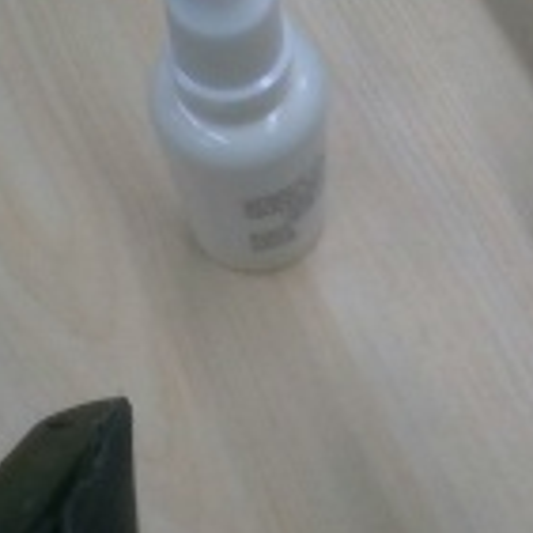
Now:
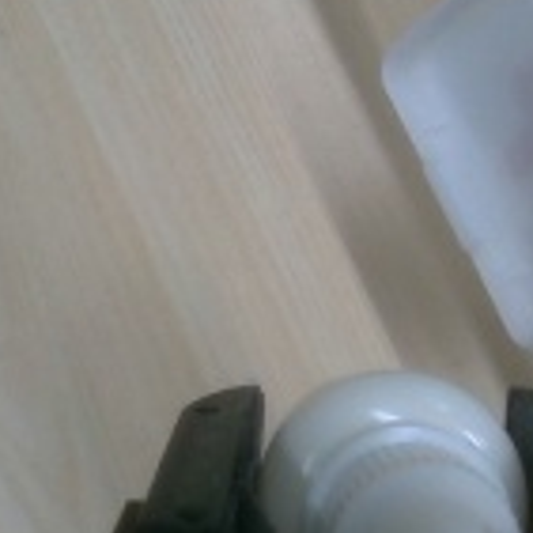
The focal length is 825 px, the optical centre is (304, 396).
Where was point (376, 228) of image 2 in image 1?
out of view
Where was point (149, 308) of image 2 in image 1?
[342, 396]
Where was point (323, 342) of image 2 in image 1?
out of view
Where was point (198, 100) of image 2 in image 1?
[388, 155]
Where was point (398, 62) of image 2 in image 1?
out of view
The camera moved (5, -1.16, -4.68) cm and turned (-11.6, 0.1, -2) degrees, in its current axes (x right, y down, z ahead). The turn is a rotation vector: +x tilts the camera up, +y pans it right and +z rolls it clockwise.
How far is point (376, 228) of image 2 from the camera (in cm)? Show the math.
In image 1: out of view, so can't triangulate
Depth by eye ≈ 22.1 cm
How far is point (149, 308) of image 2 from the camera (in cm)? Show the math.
In image 1: (342, 396)
Lens distortion: small
With the camera's turn undone = (342, 396) rotated by (11.6, -0.1, 2) degrees = (344, 228)
Parallax in x = 344 - 149 = 195 px
Pixels from centre = 344 - 304 = 40 px
Depth = (focal length × move right - pixels from centre × move ahead) / parallax = (825 × 5 - 40 × (-4.68)) / 195 = (4125 - (-187.2)) / 195 = 4312.2 / 195 = 22.1 cm
